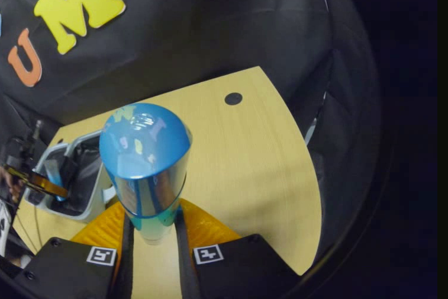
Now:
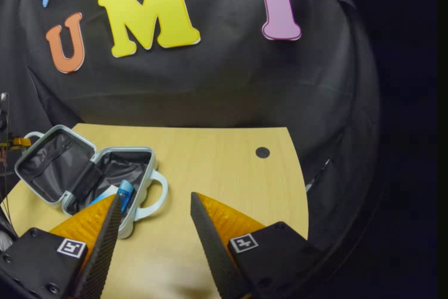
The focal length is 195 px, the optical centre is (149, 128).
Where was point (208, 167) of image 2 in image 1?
hidden
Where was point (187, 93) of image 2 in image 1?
[131, 63]
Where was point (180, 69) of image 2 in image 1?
[115, 42]
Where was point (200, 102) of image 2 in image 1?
[148, 68]
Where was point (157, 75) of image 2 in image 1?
[97, 54]
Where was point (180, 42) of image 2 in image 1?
[108, 17]
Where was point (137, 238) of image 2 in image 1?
hidden
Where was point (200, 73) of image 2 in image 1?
[136, 39]
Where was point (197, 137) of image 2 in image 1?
[156, 103]
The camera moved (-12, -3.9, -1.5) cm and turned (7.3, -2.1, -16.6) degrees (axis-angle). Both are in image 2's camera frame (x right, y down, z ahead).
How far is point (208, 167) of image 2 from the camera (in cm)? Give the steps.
In image 1: hidden, so can't triangulate
Estimated depth ≈ 60.2 cm
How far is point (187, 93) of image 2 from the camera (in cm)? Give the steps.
In image 1: (131, 63)
Lens distortion: too large to triangulate
Estimated depth ≈ 75.0 cm
